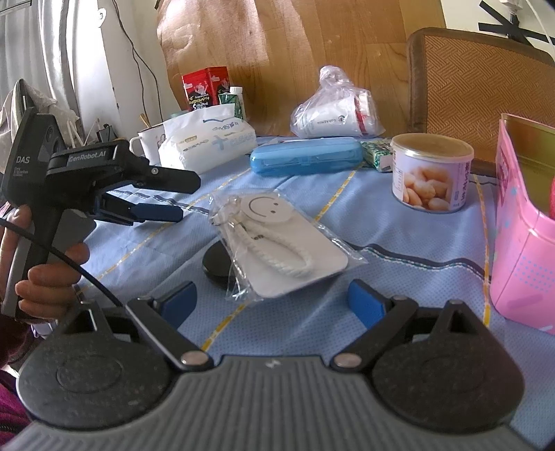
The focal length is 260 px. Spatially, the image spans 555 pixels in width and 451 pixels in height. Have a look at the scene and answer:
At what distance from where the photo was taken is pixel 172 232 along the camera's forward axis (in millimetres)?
233

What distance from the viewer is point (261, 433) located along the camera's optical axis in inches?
1.40

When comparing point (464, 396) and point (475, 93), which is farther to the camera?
point (475, 93)

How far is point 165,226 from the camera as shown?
0.247 m

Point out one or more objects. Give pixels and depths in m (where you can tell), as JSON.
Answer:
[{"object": "small green-patterned pack", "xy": [377, 154], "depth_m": 0.251}, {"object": "white enamel mug", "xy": [149, 142], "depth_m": 0.471}, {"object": "open pink box", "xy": [520, 243]}, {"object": "soft white tissue pack", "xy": [205, 142], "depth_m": 0.345}, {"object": "red carton", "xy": [205, 88], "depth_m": 0.471}, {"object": "woven-backed chair", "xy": [479, 80]}]

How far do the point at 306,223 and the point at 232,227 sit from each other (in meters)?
0.049

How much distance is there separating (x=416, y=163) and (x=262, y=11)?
485 millimetres

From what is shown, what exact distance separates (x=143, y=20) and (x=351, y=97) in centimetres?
77.3

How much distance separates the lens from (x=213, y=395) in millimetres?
44

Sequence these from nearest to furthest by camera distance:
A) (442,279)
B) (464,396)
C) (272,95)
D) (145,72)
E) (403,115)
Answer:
(464,396) → (442,279) → (403,115) → (272,95) → (145,72)

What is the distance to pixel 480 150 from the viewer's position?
0.995 ft

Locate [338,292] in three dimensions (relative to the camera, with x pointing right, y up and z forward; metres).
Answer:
(0.036, -0.036, 0.135)

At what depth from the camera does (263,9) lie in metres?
0.402

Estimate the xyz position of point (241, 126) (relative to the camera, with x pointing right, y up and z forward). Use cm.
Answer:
(-4.8, 15.4, 38.1)

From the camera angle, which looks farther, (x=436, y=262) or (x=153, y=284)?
(x=153, y=284)

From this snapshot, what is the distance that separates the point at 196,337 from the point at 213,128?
1.026 feet

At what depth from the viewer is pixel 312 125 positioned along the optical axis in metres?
0.411

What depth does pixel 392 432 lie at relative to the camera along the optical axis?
0.107 feet
